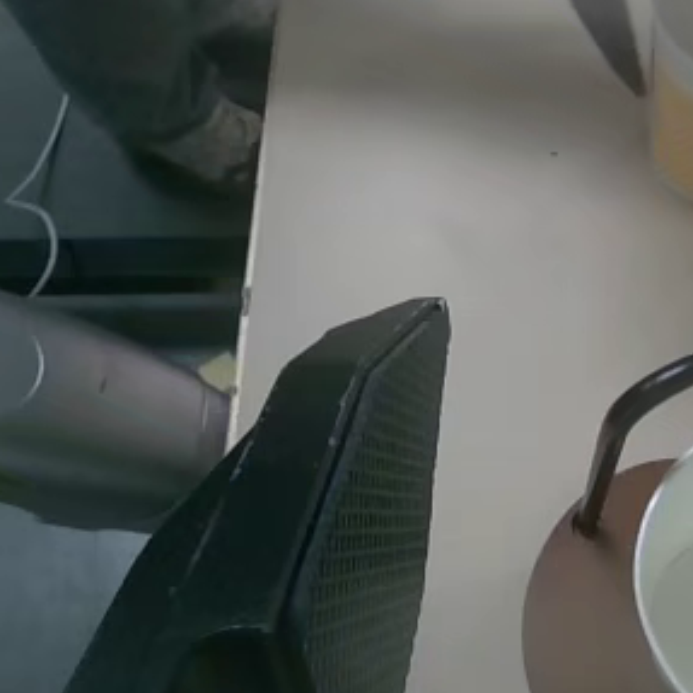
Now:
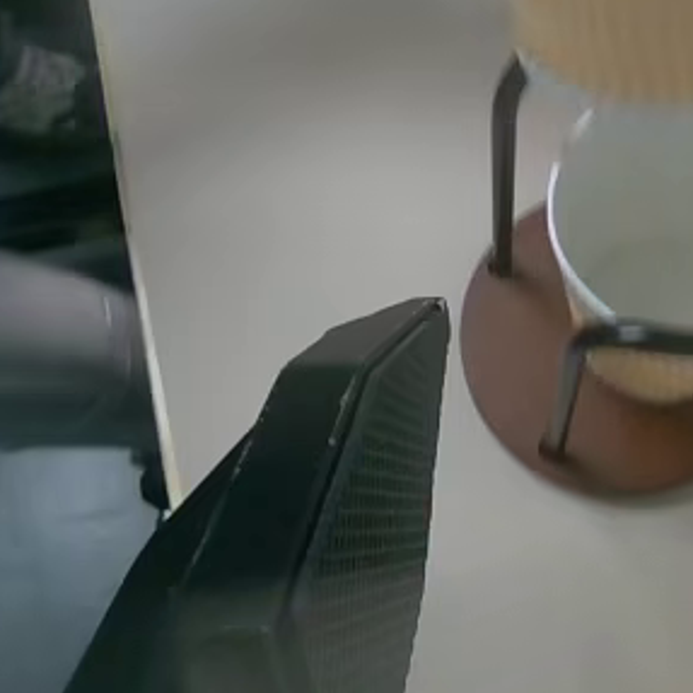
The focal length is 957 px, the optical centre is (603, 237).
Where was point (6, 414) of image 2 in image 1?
[87, 502]
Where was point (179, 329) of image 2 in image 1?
hidden
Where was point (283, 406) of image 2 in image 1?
on the gripper
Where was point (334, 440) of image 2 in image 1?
on the gripper
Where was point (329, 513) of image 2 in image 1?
on the gripper
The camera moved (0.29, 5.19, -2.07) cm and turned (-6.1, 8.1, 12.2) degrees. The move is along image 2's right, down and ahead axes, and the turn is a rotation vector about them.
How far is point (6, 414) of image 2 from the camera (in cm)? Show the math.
In image 1: (87, 502)
Lens distortion: too large to triangulate
Depth ≈ 44.8 cm
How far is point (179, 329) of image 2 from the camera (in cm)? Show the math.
In image 1: hidden, so can't triangulate
Depth ≈ 30.7 cm
